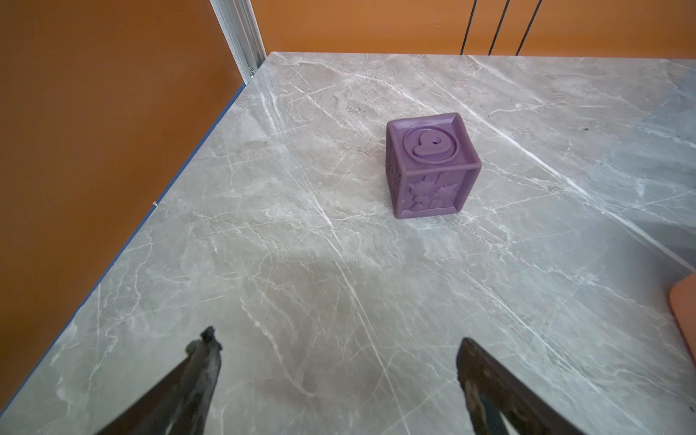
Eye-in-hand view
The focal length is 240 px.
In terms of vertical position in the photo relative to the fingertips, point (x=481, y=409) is further down.
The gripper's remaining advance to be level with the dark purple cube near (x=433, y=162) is 10.4 cm.
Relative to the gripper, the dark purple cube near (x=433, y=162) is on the right.
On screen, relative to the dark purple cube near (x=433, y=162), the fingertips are lower.
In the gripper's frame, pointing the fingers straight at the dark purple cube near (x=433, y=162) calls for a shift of 6.5 cm right and 4.2 cm up.
